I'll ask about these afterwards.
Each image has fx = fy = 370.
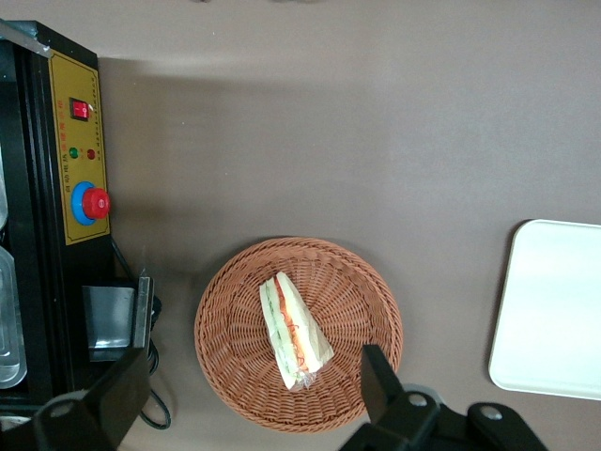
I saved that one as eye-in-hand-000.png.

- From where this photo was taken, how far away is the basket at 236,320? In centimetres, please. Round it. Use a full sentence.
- Along the camera's viewing axis, the basket at 236,320 is 55 centimetres out.
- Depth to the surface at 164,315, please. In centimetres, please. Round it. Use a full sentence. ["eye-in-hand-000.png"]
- The estimated depth of the surface at 164,315 from the camera is 57 centimetres.
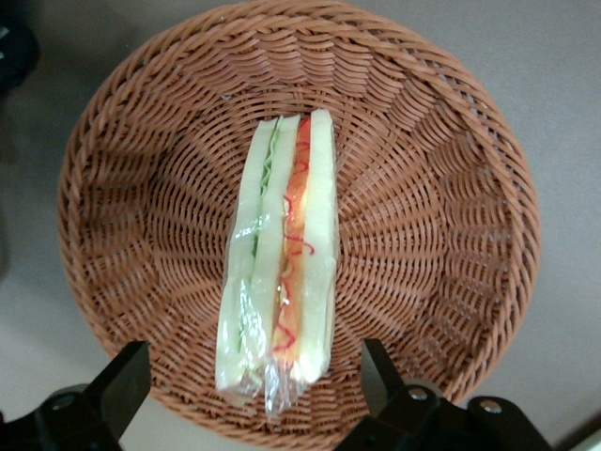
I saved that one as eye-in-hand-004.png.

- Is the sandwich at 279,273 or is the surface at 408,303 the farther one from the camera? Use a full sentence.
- Between the sandwich at 279,273 and the surface at 408,303, the greater distance from the camera belongs to the surface at 408,303.
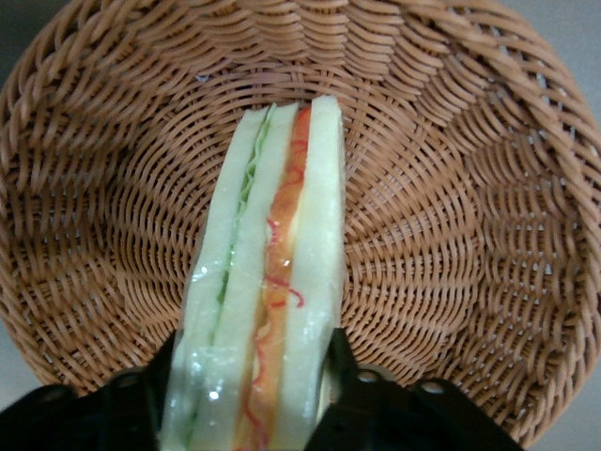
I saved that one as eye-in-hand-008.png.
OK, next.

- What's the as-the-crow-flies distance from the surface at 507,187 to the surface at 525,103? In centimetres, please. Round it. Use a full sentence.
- The 3D distance between the surface at 507,187 and the surface at 525,103 comes to 5 centimetres.
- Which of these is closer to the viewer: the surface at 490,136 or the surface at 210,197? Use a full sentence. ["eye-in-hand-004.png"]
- Of the surface at 490,136 and the surface at 210,197, the camera is closer to the surface at 490,136.
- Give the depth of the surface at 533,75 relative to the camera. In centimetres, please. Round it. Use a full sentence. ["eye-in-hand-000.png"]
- The surface at 533,75 has a depth from the camera of 50 centimetres.
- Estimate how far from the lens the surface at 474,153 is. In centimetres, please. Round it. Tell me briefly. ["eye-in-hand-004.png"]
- The depth of the surface at 474,153 is 20 centimetres.
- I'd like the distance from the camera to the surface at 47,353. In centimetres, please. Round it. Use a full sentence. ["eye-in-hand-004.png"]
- Along the camera's viewing axis, the surface at 47,353 is 34 centimetres out.
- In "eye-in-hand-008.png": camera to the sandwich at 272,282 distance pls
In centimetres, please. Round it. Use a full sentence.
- Looking through the camera, the sandwich at 272,282 is about 12 centimetres away.
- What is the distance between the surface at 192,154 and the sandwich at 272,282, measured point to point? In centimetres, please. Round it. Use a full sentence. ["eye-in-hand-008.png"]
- The surface at 192,154 and the sandwich at 272,282 sit about 10 centimetres from each other.
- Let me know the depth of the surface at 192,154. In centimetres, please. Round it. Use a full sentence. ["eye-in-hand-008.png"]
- The photo places the surface at 192,154 at a depth of 19 centimetres.
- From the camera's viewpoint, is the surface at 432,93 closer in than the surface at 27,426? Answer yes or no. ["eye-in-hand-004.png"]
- no
